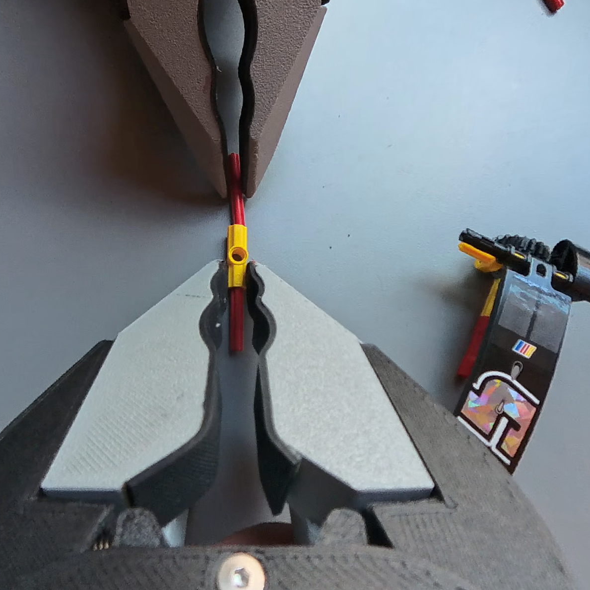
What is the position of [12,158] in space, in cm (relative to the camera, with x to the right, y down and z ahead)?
(-11.2, -5.4, 14.4)

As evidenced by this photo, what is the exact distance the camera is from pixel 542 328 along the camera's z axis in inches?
5.72

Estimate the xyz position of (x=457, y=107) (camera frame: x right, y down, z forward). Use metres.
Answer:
(0.071, -0.085, 0.197)

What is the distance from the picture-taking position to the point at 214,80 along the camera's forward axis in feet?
0.428

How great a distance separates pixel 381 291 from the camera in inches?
6.50

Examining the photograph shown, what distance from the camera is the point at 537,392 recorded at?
0.141m

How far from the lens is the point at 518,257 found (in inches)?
6.04

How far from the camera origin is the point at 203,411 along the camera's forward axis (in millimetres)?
75

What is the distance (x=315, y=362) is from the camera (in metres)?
0.091

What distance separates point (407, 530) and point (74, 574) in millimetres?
46

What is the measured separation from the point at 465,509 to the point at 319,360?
38 mm

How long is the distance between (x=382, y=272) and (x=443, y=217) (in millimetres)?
38

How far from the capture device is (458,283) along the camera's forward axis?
0.174 m

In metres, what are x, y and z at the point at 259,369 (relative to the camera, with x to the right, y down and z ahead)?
(-0.009, 0.017, 0.089)

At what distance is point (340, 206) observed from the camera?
6.73 inches
